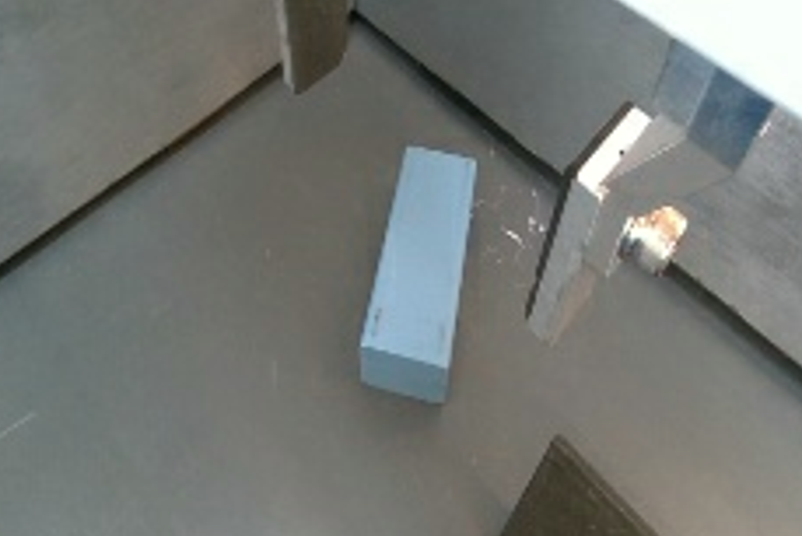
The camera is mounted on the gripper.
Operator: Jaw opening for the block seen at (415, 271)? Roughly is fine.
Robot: 4 centimeters
